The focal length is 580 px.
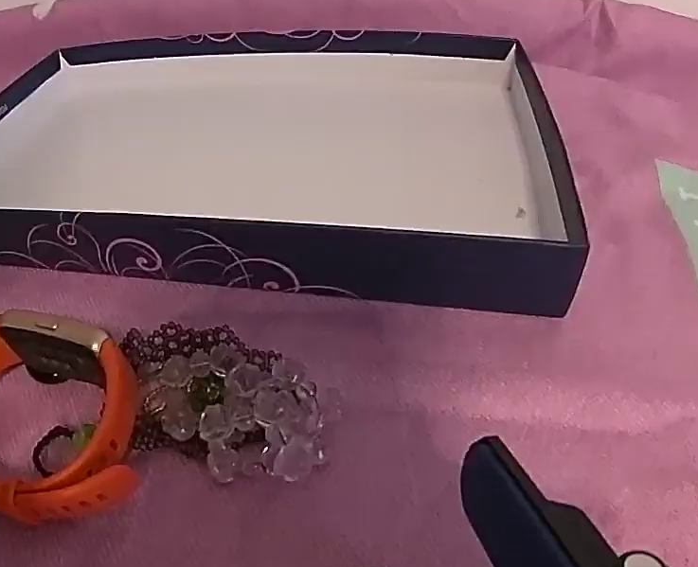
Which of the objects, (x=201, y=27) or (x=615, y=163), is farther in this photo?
(x=201, y=27)

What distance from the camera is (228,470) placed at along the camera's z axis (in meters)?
0.15

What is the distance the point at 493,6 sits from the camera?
359mm

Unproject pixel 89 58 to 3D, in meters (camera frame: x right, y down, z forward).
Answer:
(-0.168, -0.154, 0.340)

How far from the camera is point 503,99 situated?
1.028ft

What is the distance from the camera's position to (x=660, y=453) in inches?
6.02

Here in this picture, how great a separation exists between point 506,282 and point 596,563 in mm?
119

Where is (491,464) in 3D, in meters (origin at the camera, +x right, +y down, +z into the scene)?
(0.028, 0.033, 0.103)

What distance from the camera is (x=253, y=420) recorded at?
150 millimetres

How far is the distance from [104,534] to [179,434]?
3.6 cm

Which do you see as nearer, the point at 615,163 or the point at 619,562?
the point at 619,562

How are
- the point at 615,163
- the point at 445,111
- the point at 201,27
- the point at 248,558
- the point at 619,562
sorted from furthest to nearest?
the point at 201,27, the point at 445,111, the point at 615,163, the point at 248,558, the point at 619,562

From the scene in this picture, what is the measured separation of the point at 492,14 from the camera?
0.36m

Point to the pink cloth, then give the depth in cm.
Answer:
(551,391), 17.2 cm

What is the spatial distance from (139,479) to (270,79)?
255 mm

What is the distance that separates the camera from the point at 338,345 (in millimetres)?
187

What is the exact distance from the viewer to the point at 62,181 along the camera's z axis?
0.864 feet

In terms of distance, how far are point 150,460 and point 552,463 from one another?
11.6cm
